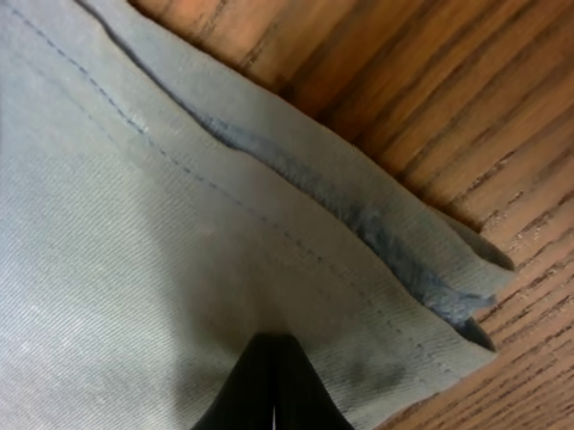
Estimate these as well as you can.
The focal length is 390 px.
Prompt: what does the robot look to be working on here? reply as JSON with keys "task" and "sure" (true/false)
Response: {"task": "handling or folding a piece of fabric", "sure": false}

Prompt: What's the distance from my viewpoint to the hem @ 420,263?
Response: Somewhere near 8.0 cm.

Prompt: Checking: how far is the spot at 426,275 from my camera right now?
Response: Depth: 8.1 cm.

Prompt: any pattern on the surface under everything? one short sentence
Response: It has a brown wood grain with dark streaks.

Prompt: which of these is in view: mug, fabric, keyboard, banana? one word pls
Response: Fabric

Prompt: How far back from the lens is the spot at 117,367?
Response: 10.3 cm.

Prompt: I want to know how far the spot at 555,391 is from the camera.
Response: The camera is 9.2 cm from the spot at 555,391.

